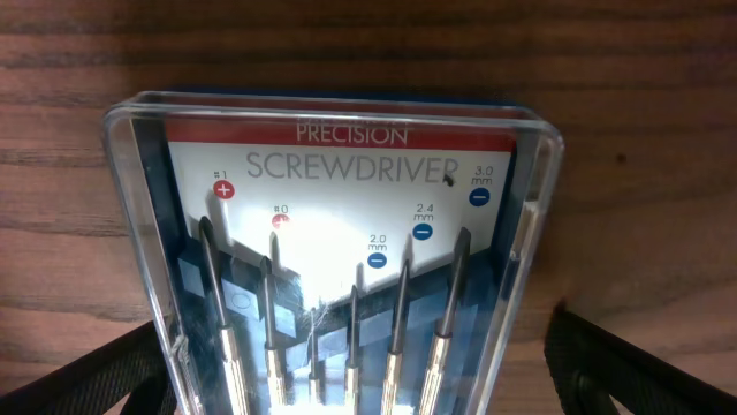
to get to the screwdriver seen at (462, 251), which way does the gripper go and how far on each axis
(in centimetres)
Right by 2.1 centimetres, up by 3.0 centimetres, back by 0.4 centimetres.
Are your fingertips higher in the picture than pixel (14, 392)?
Yes.
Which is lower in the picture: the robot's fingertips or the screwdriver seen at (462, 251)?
The robot's fingertips.
